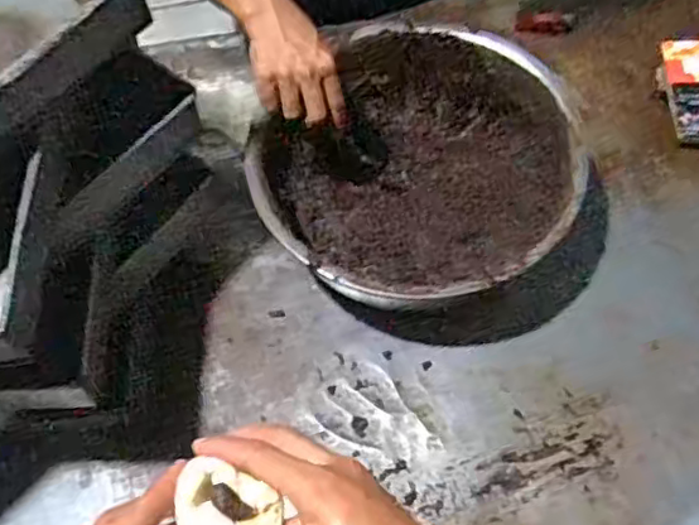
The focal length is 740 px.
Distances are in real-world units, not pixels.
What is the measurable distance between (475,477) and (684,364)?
0.919ft

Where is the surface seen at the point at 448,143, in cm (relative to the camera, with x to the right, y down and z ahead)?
(11.9, -14.1, 90.4)

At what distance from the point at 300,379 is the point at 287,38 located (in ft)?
1.14

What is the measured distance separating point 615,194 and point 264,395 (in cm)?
50.1

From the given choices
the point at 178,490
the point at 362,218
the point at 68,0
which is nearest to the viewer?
the point at 178,490

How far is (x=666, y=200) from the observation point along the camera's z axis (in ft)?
3.04

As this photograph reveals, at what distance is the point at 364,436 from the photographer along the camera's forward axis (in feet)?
2.51

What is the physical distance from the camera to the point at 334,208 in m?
0.86

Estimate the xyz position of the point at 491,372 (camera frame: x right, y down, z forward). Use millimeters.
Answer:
(155, 121, 791)

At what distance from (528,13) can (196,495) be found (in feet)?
2.72

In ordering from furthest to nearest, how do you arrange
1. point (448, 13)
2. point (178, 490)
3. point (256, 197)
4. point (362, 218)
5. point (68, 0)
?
point (448, 13) → point (362, 218) → point (256, 197) → point (68, 0) → point (178, 490)

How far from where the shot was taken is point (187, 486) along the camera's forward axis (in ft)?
1.42

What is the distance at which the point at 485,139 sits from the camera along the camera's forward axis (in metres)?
0.90

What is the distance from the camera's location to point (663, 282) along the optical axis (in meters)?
0.87

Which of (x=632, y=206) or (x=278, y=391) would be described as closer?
(x=278, y=391)

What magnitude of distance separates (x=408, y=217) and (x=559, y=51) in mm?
339

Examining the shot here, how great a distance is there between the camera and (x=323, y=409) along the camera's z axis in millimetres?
776

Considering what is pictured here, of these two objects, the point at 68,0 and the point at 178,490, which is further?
the point at 68,0

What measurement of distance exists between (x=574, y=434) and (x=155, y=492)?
1.591 feet

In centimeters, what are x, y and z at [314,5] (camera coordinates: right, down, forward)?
(-4.7, -34.9, 105.6)

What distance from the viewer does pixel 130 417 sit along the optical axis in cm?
76.1

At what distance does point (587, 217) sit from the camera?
880 millimetres

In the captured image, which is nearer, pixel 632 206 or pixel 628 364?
pixel 628 364
